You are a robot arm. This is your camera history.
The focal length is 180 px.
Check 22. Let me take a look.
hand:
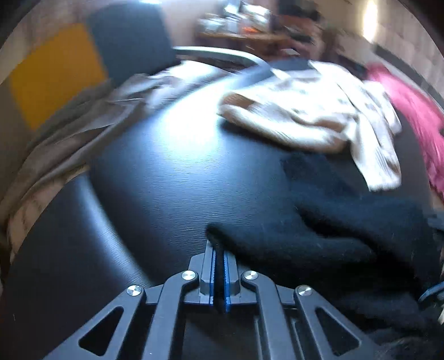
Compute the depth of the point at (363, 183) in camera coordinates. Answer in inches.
7.2 inches
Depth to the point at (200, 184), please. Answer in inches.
7.9 inches
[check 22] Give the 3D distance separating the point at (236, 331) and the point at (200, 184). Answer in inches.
6.2 inches
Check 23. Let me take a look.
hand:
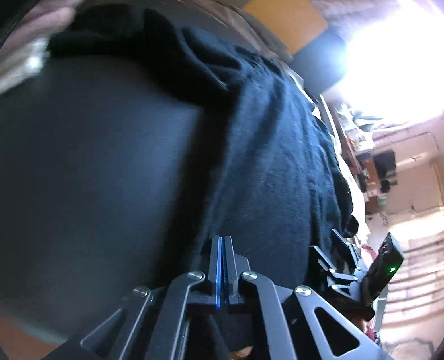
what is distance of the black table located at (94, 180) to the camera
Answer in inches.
4.4 inches
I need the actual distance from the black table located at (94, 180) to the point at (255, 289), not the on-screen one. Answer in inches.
5.3 inches
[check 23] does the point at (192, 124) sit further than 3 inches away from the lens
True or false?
True
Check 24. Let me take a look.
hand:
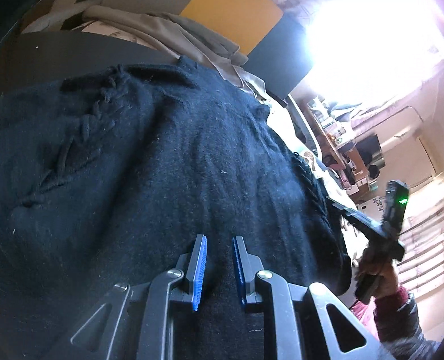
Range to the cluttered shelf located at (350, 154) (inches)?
69.1 inches
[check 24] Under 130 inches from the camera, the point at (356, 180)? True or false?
True
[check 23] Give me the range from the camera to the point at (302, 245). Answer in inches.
9.2 inches
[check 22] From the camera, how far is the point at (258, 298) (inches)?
2.4 inches
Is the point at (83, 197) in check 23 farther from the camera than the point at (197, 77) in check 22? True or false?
False
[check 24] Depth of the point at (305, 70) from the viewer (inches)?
32.4 inches
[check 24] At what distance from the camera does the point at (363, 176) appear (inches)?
69.4 inches
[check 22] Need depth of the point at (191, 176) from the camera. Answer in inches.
8.1 inches
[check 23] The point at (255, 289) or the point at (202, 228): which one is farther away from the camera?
The point at (202, 228)
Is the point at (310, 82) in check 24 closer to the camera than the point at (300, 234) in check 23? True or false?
False
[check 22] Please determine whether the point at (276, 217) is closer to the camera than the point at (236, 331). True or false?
False
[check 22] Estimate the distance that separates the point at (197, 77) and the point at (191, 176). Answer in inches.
21.2 inches
